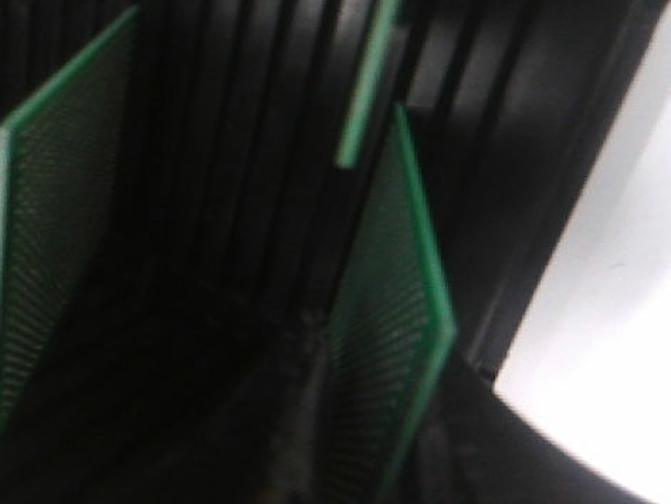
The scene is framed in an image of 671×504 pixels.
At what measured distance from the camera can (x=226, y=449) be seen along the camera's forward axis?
0.074m

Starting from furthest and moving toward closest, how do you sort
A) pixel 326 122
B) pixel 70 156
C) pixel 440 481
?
pixel 326 122 → pixel 70 156 → pixel 440 481

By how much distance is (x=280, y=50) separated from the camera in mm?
147

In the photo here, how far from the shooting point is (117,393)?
0.151 m

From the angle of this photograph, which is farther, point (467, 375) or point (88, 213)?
point (88, 213)

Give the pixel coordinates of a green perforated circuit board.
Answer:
(389, 318)

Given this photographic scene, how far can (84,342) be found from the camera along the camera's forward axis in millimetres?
160

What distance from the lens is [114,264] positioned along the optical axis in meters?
0.179

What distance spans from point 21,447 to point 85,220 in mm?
47

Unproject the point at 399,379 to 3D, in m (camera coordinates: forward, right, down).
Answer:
(0.077, 0.007, 0.014)

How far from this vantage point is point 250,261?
0.169 m

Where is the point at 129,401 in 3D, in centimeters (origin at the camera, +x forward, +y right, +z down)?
(15.0, -4.3, 3.1)

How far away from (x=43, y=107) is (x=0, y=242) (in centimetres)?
2.1

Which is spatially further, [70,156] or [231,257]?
[231,257]

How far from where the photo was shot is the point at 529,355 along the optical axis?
172 millimetres

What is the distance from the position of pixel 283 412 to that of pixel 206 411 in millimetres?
76

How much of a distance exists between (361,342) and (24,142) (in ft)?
0.186

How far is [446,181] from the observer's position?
0.140 metres
